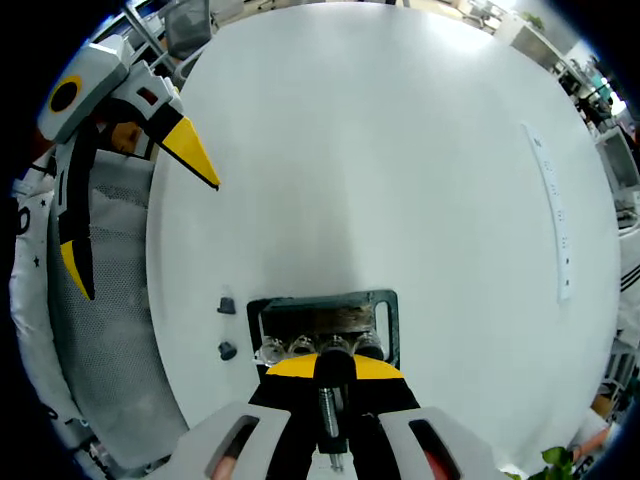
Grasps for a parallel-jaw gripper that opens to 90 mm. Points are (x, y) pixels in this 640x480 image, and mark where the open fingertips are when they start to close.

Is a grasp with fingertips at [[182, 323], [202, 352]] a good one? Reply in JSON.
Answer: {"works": false, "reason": "misses"}

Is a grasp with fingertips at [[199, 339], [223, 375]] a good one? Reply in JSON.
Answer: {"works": false, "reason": "misses"}

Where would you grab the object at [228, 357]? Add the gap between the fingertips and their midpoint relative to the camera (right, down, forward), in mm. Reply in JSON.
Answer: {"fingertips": [[217, 333], [241, 364]], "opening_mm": 41, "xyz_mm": [-104, 97, 185]}

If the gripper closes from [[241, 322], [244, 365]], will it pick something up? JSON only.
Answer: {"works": false, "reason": "misses"}

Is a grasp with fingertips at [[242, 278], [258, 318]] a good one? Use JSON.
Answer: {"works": false, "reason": "misses"}

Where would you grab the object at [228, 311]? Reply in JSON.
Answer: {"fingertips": [[223, 286], [237, 324]]}

